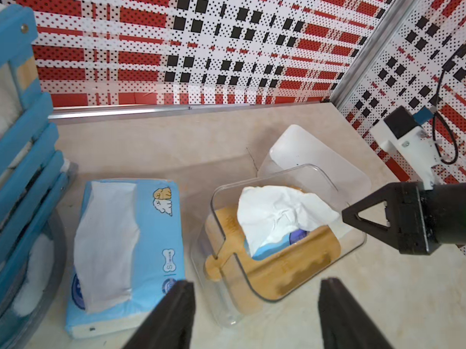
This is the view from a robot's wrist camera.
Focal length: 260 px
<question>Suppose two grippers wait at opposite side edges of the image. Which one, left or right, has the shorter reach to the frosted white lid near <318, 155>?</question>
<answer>Right</answer>
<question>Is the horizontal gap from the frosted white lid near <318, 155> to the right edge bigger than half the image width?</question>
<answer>No</answer>
